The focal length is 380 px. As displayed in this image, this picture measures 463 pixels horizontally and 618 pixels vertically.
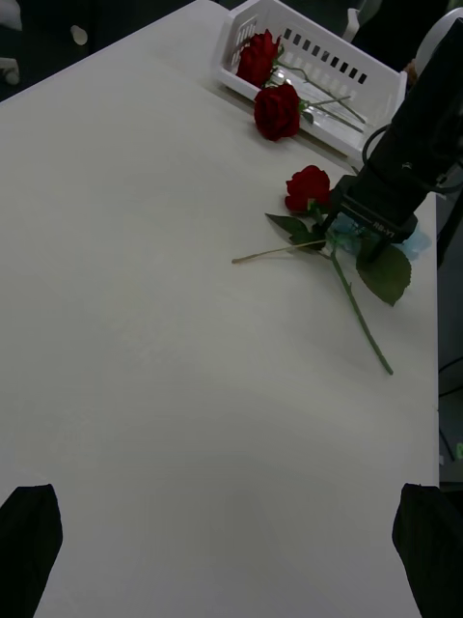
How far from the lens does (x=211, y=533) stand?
0.33m

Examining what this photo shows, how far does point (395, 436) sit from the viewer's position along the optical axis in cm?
45.2

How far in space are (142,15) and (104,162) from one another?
256.8 centimetres

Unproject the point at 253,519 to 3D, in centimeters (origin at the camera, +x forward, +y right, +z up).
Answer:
(34.8, 2.2, -19.5)

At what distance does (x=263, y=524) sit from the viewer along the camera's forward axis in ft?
1.15

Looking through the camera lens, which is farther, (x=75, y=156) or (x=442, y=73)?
(x=75, y=156)

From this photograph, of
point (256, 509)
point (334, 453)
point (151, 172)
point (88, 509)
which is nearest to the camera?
point (88, 509)

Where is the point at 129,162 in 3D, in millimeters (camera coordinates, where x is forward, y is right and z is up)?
(551, -146, 214)

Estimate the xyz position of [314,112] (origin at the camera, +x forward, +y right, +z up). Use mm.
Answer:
(825, 188, 433)

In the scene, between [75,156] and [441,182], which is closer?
[441,182]

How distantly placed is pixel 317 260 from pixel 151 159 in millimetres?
294

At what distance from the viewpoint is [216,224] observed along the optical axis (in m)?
0.54

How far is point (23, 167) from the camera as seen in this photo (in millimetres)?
479

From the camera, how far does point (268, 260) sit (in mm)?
540

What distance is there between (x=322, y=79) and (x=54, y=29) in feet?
6.11

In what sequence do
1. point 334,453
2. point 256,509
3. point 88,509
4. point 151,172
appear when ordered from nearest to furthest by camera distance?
point 88,509 → point 256,509 → point 334,453 → point 151,172

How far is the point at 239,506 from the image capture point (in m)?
0.35

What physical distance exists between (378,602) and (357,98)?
96.0 cm

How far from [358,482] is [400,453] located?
0.07 meters

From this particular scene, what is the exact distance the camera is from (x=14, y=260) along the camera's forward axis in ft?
1.33

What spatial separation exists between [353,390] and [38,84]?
0.64m

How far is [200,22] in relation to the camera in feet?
2.94

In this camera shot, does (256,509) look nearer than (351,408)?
Yes
